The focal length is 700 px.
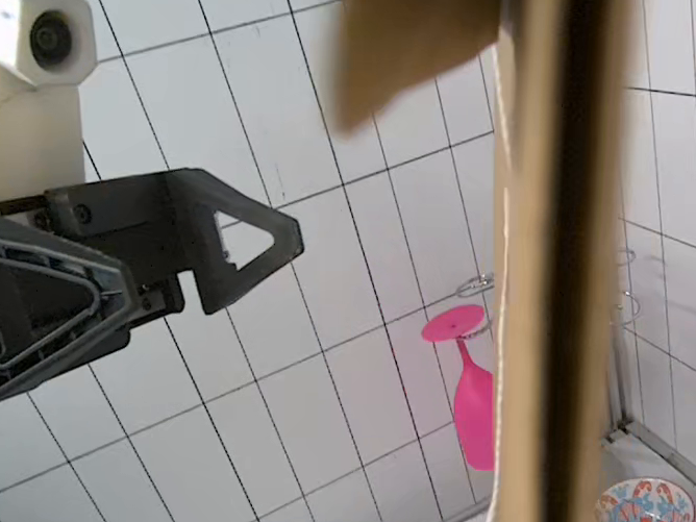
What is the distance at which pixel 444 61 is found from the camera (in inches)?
4.46

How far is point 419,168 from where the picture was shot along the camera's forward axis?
847mm

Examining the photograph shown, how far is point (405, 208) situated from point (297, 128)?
14.6cm

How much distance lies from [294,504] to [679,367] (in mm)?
523

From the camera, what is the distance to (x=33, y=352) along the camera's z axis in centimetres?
30.3

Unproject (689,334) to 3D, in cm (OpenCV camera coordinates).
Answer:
(41.7, 8.1, 78.6)

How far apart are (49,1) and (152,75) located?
1.445 ft

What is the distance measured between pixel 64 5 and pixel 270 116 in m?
0.465

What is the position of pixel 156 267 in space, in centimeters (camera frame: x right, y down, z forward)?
(-8.5, 0.6, 37.1)

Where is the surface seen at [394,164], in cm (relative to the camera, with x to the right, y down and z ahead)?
(6.1, -10.1, 83.7)

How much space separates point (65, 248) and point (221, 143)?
20.10 inches

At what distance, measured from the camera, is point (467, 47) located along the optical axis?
11.0cm

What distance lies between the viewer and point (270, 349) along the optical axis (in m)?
0.851

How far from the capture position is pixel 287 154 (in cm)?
80.4

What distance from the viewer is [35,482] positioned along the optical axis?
0.818m

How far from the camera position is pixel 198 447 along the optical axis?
0.857m

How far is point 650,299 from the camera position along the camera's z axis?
0.846 metres
